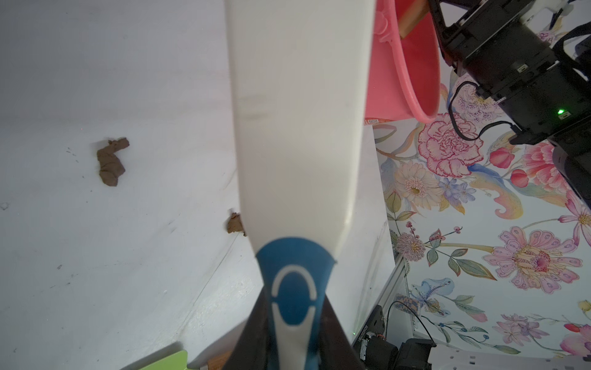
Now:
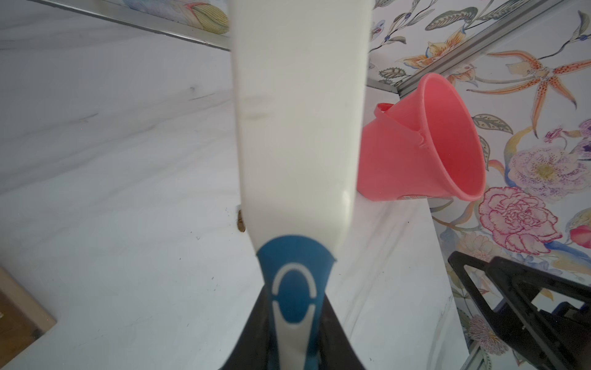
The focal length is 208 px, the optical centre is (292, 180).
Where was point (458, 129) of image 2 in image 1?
[419, 36]
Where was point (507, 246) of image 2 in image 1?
[437, 171]
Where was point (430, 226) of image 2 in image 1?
[373, 157]
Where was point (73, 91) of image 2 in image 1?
out of view
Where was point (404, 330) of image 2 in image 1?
[346, 261]
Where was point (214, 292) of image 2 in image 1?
[71, 284]
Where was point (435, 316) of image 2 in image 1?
[372, 241]
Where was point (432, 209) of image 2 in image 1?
[376, 140]
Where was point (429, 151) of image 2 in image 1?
[394, 50]
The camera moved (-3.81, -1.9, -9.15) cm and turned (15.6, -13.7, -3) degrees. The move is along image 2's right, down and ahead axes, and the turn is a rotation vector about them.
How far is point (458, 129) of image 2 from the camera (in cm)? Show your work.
In image 1: (419, 36)
Lens distortion: small, but non-square pixels can throw off triangulation
Estimated depth ≈ 40.7 cm
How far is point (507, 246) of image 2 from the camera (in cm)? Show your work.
In image 1: (437, 171)
Lens distortion: small
Corrected for the turn = (437, 171) rotated by (-15.6, 13.7, 3) degrees = (534, 245)
Parallax in x = 534 - 507 = 27 px
Pixels from centre = 534 - 292 = 242 px
Depth = (focal length · move right - pixels from centre · move ahead) / parallax = (208 · (-3.81) - 242 · (-9.15)) / 27 = (-792.48 - (-2214.3)) / 27 = 1421.82 / 27 = 52.7 cm
